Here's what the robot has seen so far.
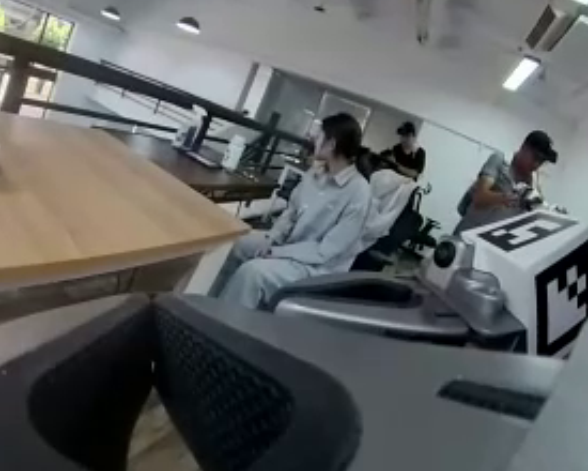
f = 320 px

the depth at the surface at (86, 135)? 0.95m
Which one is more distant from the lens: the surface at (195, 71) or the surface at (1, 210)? The surface at (195, 71)
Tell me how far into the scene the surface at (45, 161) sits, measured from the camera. 0.61m
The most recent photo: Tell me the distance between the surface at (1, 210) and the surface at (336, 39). 5.93m
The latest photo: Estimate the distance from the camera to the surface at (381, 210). 1.86m
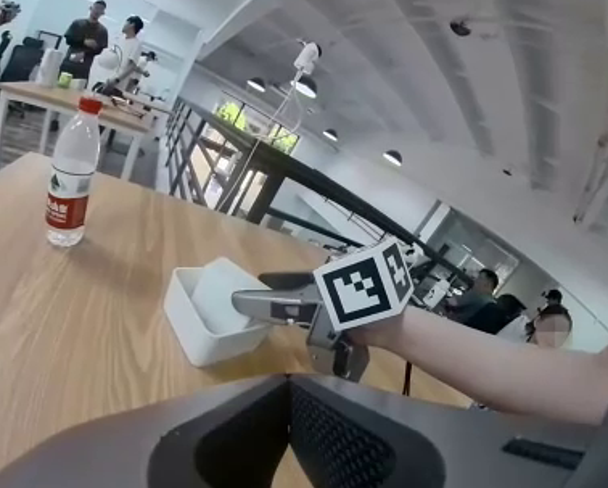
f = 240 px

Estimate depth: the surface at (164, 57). 3.57m
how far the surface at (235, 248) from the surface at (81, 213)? 0.37m
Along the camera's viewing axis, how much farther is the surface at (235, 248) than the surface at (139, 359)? 0.38m
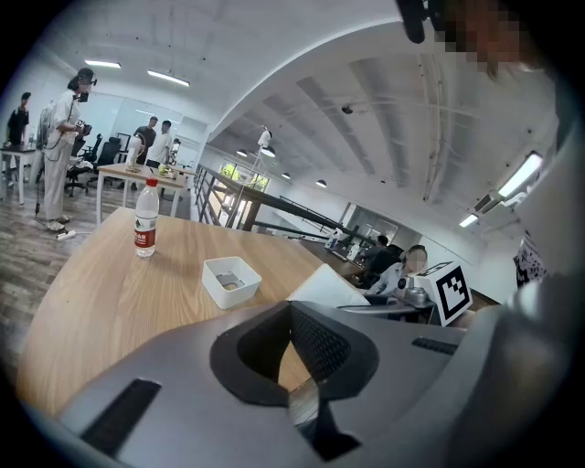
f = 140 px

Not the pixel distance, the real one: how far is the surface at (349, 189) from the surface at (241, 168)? 4.69m
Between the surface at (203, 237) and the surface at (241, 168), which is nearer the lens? The surface at (203, 237)
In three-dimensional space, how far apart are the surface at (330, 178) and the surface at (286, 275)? 5.98m
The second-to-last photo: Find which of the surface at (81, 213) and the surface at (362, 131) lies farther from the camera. The surface at (362, 131)
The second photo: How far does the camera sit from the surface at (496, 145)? 3.87m
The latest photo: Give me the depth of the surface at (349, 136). 3.27m
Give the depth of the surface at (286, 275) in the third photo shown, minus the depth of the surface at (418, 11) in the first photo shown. -3.47m
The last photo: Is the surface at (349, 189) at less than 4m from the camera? No
